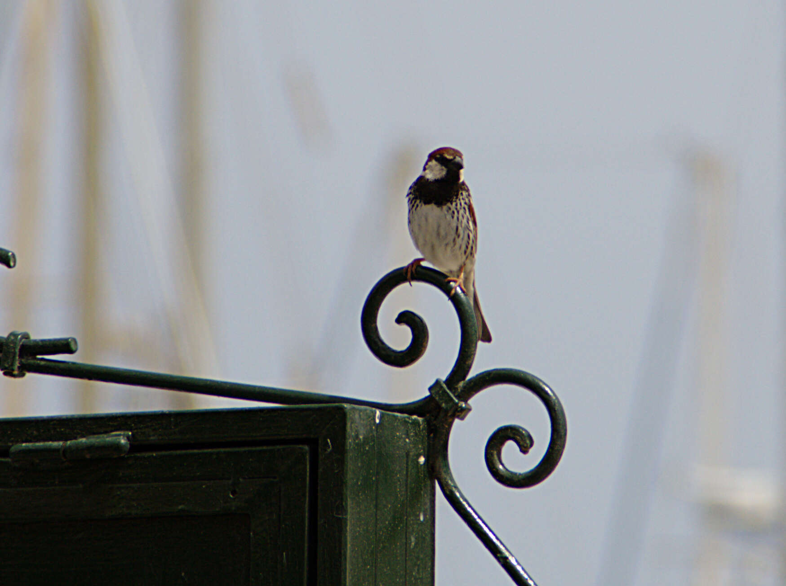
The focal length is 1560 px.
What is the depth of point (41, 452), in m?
1.140
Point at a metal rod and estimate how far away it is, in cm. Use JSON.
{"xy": [201, 383], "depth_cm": 118.2}
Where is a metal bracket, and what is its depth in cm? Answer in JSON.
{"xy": [70, 450], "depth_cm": 112.4}
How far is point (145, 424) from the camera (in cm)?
114.1
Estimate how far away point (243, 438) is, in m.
1.121
